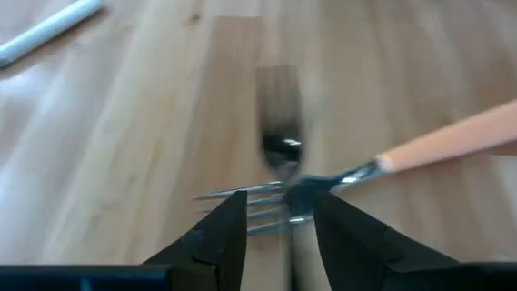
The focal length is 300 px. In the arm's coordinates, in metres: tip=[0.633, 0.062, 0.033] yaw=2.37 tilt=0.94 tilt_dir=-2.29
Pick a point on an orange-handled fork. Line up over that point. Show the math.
Orange-handled fork: pixel (472, 136)
Going straight down, the gripper lands at: (283, 232)
Error right in the picture ~ 0.095 m
Error up in the picture ~ 0.042 m
Picture right, in the arm's axes = (cos(yaw), sin(yaw)) = (cos(2.37), sin(2.37)) = (-0.717, 0.697)
Picture up, in the arm's axes = (-sin(yaw), cos(yaw)) = (-0.697, -0.717)
Move = error right * picture right + error up * picture up = 0.095 * (-0.717, 0.697) + 0.042 * (-0.697, -0.717) = (-0.097, 0.036) m
New position = tip + move = (0.633, 0.062) + (-0.097, 0.036) = (0.536, 0.098) m
Distance to move = sqrt((-0.097)**2 + 0.036**2) = 0.103 m
Lined up already (within 0.02 m)? 0.103 >= 0.02, so no
